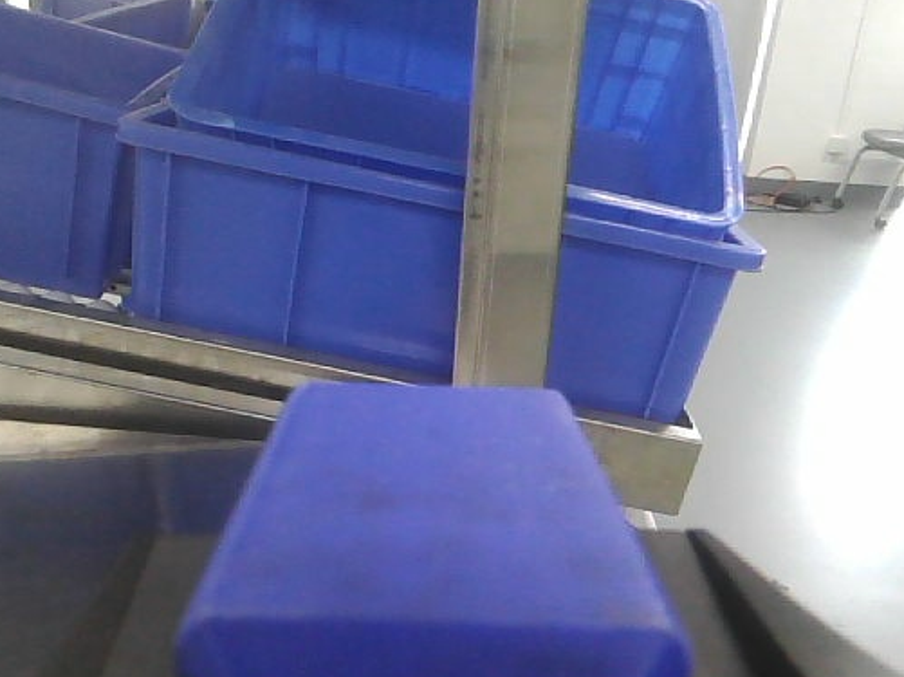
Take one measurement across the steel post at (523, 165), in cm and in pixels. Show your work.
Actual size: about 6.0 cm
Edge pixels: (470, 162), (568, 168)
Size in the image = sqrt((568 - 470)^2 + (168 - 162)^2) = 98 px
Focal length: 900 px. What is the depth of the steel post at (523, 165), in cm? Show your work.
Depth = focal length * actual size / size in the image = 900 * 6.0 / 98 = 55.1 cm
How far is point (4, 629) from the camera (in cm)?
45.0
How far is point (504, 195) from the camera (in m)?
0.567
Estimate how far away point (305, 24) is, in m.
0.906
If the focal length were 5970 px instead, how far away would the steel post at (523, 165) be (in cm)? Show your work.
Depth = focal length * actual size / size in the image = 5970 * 6.0 / 98 = 365.5 cm
